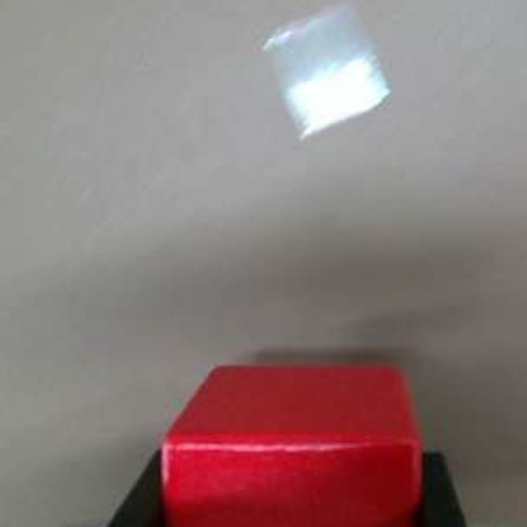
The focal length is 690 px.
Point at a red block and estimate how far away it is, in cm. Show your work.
Location: (289, 460)
Opposite edges: (164, 505), (418, 505)
Span in the image = 418 - 164 = 254 px
Physical span: about 4.8 cm
Distance = focal length * physical span / span in the image = 690 * 4.8 / 254 = 13.0 cm
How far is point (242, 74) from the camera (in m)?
0.190
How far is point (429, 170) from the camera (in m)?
0.192
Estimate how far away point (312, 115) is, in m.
0.191
